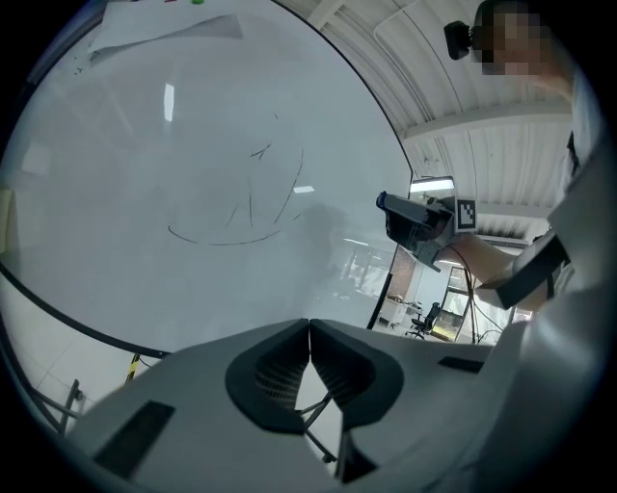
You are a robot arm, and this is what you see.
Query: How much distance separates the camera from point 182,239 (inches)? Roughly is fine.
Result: 7
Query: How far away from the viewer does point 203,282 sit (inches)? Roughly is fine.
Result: 8
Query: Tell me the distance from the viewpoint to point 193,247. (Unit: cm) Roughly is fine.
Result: 19
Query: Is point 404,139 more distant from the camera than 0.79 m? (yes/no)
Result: yes
